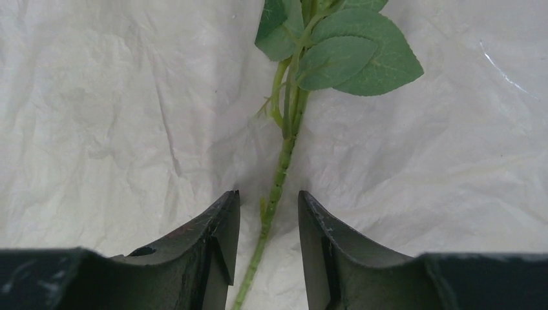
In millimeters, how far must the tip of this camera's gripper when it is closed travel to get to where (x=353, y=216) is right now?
48

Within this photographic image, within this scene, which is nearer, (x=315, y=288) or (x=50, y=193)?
(x=315, y=288)

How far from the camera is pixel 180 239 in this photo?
0.266ft

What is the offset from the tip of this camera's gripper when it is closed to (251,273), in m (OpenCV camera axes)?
(-0.009, 0.046, 0.010)

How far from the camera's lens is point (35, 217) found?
15.1 centimetres

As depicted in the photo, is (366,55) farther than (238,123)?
No

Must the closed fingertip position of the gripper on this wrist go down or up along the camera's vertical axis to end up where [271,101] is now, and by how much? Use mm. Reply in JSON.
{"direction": "up", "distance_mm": 47}

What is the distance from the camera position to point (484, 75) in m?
0.132

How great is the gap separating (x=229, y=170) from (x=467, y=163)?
0.122 m

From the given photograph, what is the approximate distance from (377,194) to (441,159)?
0.037m

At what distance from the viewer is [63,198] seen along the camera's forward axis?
5.84 inches

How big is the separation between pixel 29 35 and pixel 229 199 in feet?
0.388

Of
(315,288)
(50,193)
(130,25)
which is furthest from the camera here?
(50,193)

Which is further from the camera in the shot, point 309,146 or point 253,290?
point 253,290

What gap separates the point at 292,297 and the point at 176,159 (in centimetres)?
10.3

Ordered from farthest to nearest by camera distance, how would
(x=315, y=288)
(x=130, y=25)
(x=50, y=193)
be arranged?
(x=50, y=193)
(x=130, y=25)
(x=315, y=288)

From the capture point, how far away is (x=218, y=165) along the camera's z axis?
14.3cm

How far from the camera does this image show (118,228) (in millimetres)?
153

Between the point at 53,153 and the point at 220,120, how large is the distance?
0.289ft

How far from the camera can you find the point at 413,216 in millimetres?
149

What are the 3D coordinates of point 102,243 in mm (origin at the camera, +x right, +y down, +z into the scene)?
(-97, 48, 155)

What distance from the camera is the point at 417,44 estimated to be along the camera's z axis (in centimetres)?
12.9

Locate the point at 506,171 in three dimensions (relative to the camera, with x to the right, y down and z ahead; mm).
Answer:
(121, 8, 143)

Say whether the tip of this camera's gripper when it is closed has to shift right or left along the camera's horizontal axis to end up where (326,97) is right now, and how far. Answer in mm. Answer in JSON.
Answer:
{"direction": "right", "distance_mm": 29}

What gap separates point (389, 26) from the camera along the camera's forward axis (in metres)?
0.101

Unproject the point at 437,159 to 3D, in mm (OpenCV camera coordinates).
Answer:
(84, 1, 142)

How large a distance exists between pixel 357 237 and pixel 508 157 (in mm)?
113
